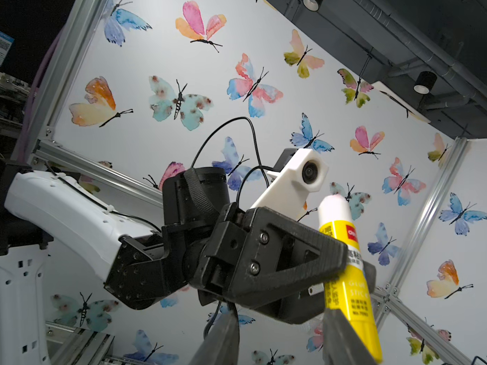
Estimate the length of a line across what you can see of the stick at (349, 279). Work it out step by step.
Actual size ≈ 2.2 cm
Opposite edges: (324, 285), (364, 276)
Size in the image = √((364 - 324)² + (285 - 276)²) = 41 px
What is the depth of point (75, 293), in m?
0.595
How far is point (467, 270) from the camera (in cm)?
64.1
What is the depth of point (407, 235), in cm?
80.9
